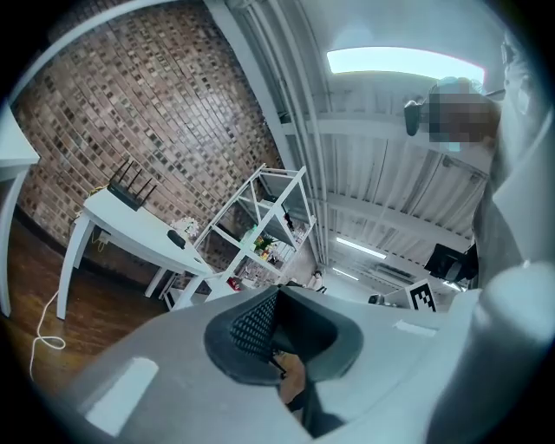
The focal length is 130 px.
How far is it from the spot at pixel (362, 197) over to the spot at pixel (200, 179)?
A: 9.0 feet
B: 77.7 feet
C: 18.5 feet
D: 37.9 feet
A
In this picture, how far from the camera is the spot at pixel (362, 197)?
A: 7.7 feet
B: 3.0 feet
C: 4.8 feet
A
Estimate how far from the lens the spot at pixel (233, 278) is.
A: 4.3 feet
B: 6.1 feet
A
Tell me if the spot at pixel (200, 179) is nearer to the camera than 2 feet.
A: No
B: Yes
A
Distance of the spot at pixel (169, 136) from the lens?
A: 2.5 feet
B: 1.3 feet
A
For the log: distance between the spot at pixel (329, 173) and the spot at pixel (285, 110)?
A: 4.6 feet
B: 2.1 feet
A
Which one is more in the foreground, the spot at pixel (329, 173) or the spot at pixel (285, 110)?
A: the spot at pixel (285, 110)
B: the spot at pixel (329, 173)
A
If I'm looking through this camera, how far away is the spot at pixel (298, 238)?
A: 6.1 feet
B: 3.1 feet
A
